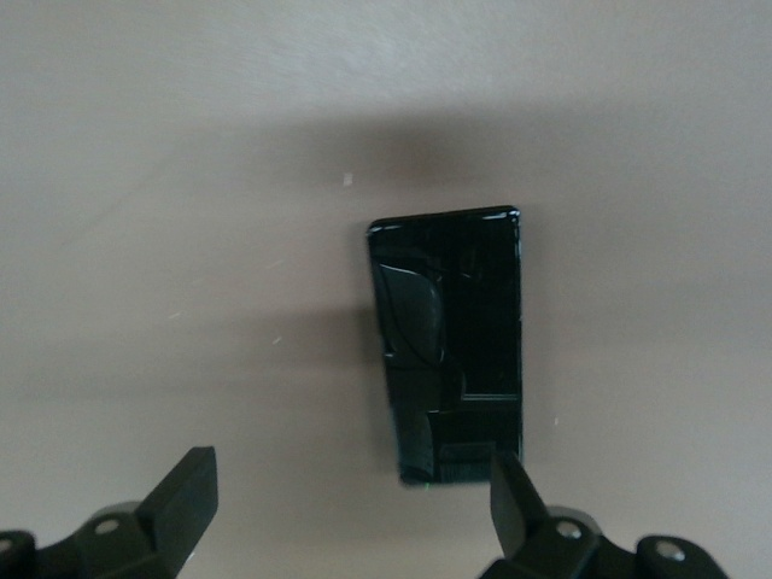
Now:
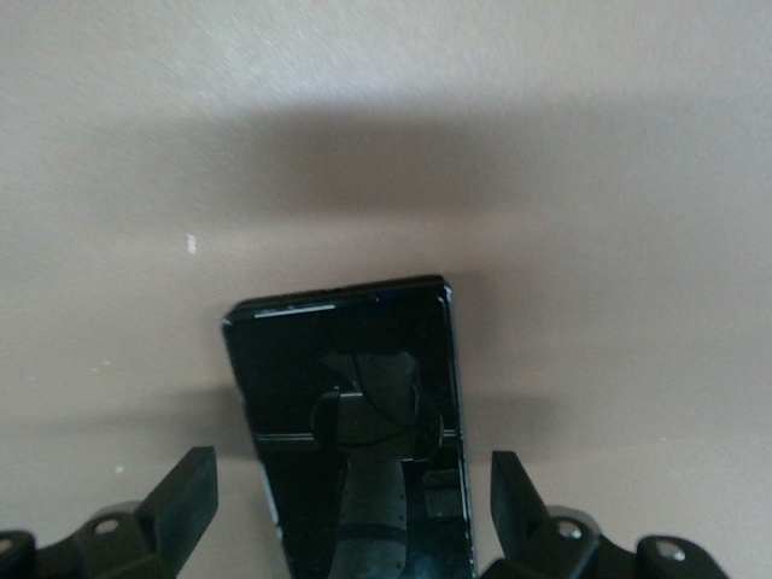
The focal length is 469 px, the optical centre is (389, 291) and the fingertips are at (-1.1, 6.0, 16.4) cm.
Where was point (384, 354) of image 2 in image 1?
[468, 273]
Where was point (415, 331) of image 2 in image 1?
[489, 253]
